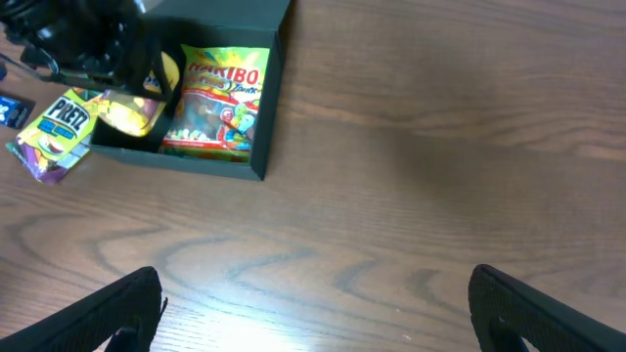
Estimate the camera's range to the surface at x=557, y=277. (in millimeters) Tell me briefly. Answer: The surface at x=557, y=277 is at a depth of 397 millimeters.
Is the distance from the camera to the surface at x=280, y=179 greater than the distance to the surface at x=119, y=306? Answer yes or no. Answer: Yes.
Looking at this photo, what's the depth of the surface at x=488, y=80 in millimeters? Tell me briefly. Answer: From where the picture was taken, the surface at x=488, y=80 is about 463 millimeters away.
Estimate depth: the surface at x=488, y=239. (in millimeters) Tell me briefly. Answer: The camera sees the surface at x=488, y=239 at a depth of 409 millimeters.
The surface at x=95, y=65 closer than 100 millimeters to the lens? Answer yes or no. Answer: No.
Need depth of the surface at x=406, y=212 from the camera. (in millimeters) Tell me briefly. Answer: The surface at x=406, y=212 lies at roughly 420 millimeters from the camera.
